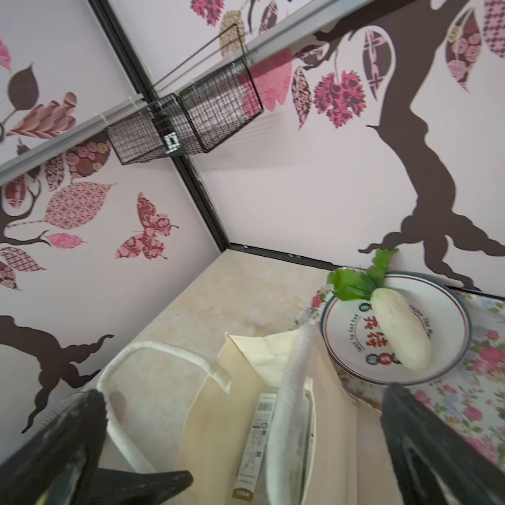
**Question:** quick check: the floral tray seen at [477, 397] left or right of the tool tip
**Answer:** Hmm, right.

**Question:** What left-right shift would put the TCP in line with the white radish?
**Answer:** Roughly 8.2 inches right for the white radish.

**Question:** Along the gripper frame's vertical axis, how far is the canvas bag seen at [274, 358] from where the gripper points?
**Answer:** In the tool frame, the vertical correction needed to align with the canvas bag seen at [274, 358] is 7.5 inches down.

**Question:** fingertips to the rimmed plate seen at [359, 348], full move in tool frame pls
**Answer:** The gripper should go 6.8 inches right, 9.3 inches down and 10.1 inches forward.

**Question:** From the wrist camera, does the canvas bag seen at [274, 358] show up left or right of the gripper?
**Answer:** I'd say right.

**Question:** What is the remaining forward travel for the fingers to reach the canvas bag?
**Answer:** Approx. 7.6 inches.

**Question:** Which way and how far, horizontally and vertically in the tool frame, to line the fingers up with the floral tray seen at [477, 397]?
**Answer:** The sideways and vertical offset from the gripper's axis to the floral tray seen at [477, 397] is 10.5 inches right and 8.1 inches down.

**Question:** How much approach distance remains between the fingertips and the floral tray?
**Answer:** Roughly 6.2 inches.

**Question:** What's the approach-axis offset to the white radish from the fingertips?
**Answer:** Close to 9.5 inches.

